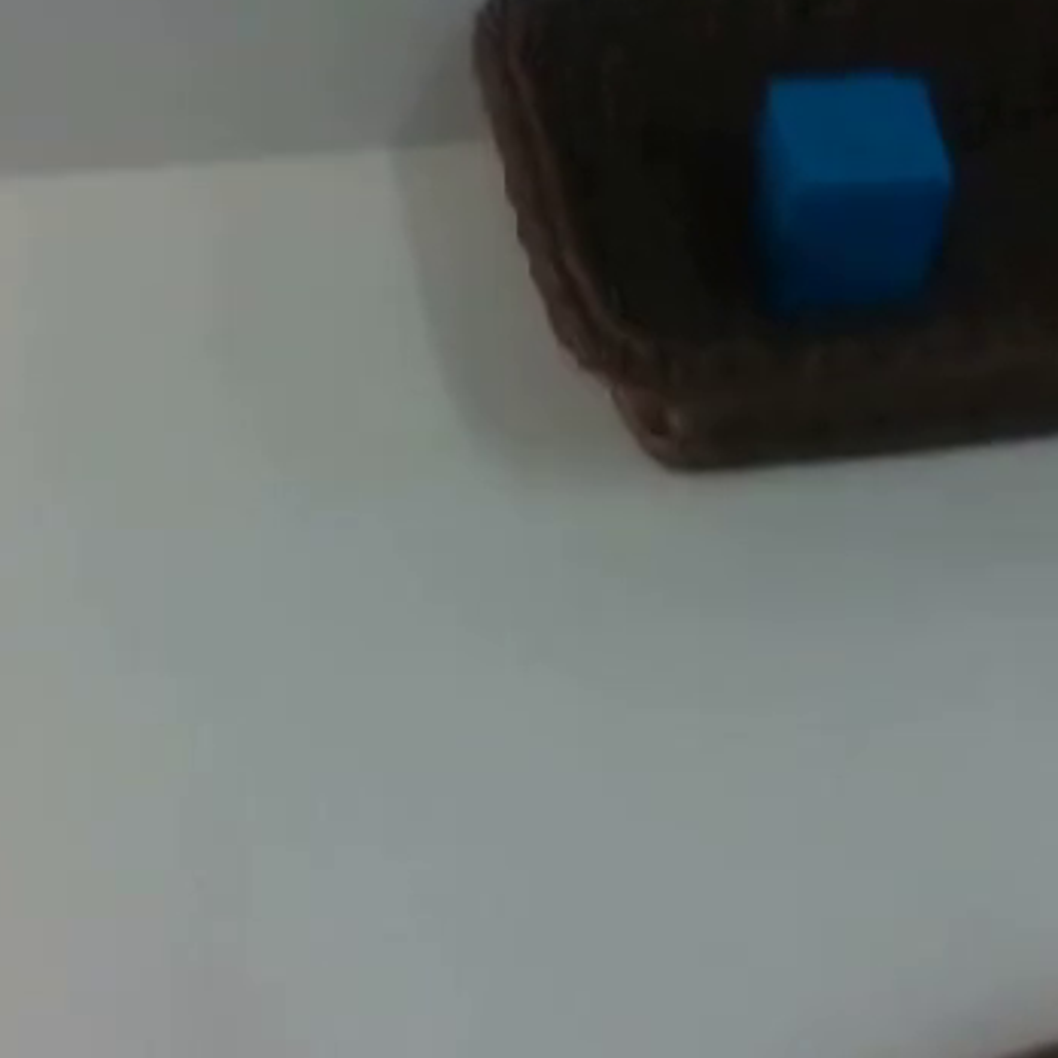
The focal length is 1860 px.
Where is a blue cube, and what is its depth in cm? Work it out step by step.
Location: (855, 190)
Edge pixels: (854, 74), (854, 314)
Span in the image = 314 - 74 = 240 px
Real span ~ 7.3 cm
Depth = focal length * real span / span in the image = 1860 * 7.3 / 240 = 56.6 cm
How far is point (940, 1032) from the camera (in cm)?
47.8
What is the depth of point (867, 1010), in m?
0.480
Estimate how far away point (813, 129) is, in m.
0.571
